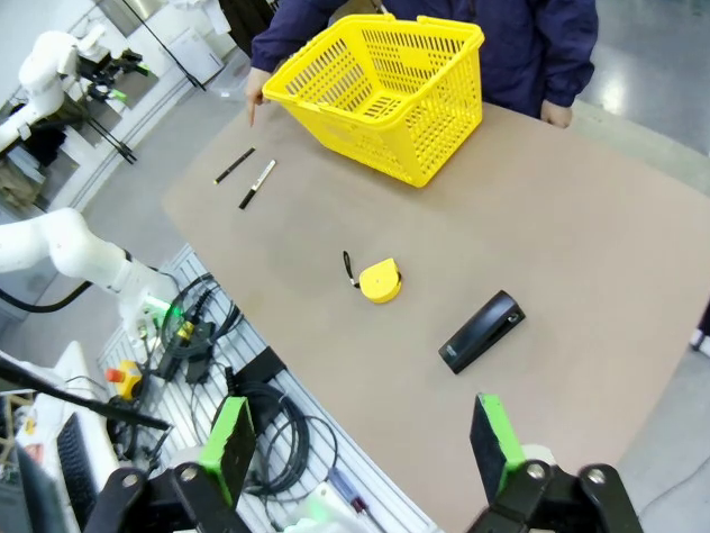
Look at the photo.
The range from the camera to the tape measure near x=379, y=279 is 0.596 m.
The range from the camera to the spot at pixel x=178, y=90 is 3.733 m.
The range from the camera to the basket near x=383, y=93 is 0.840 m.
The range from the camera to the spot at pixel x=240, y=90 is 3.091 m.
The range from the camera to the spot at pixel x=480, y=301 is 0.534 m.
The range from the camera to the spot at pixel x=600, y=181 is 0.535 m.
